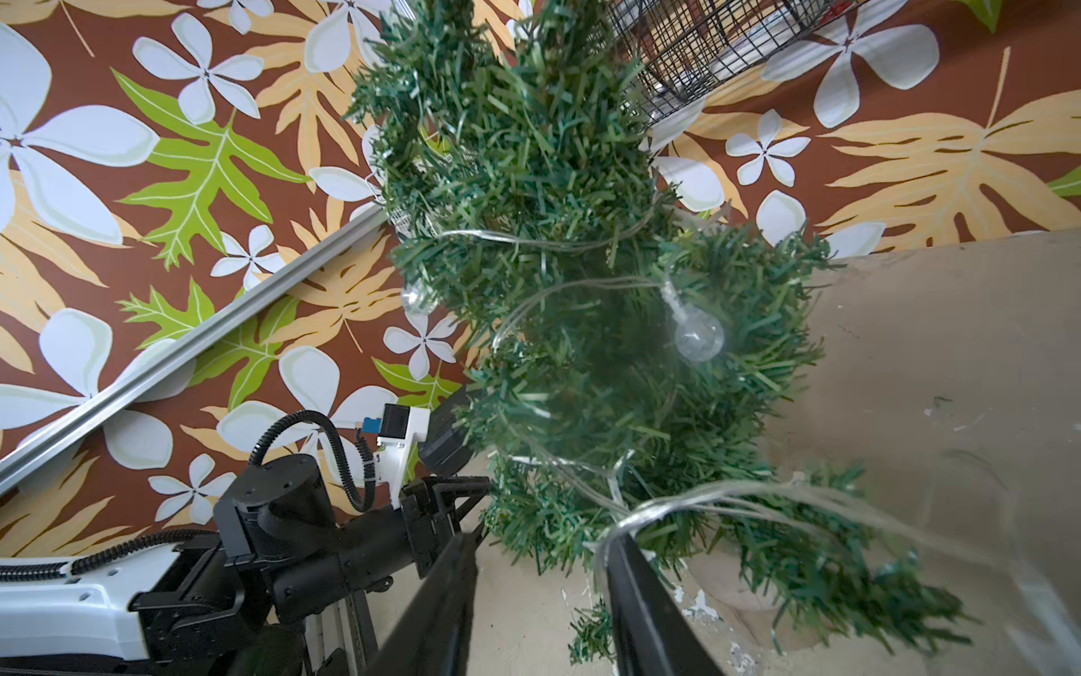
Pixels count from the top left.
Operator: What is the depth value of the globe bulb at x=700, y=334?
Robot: about 13.8 cm
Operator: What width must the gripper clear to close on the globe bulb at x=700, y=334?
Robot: about 1.7 cm
